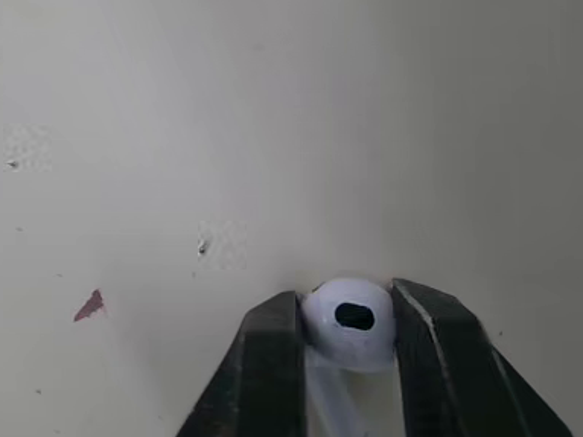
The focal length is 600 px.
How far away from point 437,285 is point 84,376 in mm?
67

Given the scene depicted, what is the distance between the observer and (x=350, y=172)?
0.098 metres

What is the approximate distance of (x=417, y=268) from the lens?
9.9 centimetres

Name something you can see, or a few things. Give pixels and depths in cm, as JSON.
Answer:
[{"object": "white earbud", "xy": [346, 318], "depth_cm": 9.6}]

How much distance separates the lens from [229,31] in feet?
0.309

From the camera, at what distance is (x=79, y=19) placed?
96 mm

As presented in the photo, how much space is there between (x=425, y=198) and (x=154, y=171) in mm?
45

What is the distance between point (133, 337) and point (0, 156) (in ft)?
0.128

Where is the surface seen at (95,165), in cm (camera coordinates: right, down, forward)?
(-3.3, -0.9, 10.1)

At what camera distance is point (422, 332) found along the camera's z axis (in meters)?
0.080

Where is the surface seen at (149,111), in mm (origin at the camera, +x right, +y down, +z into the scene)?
(-23, -17, 98)

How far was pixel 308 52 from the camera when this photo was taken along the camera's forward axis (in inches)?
3.70

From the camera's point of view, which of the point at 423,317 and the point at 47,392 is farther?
the point at 47,392

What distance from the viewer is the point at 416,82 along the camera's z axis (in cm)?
9.4

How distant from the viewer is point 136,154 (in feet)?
0.329
